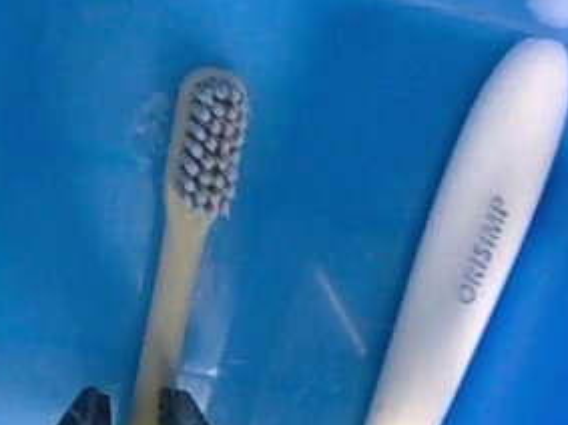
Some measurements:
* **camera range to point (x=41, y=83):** 130mm
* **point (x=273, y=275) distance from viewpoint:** 145mm
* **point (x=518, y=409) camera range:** 147mm
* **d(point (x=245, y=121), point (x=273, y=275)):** 27mm
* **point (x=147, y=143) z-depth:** 135mm
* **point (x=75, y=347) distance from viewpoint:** 142mm
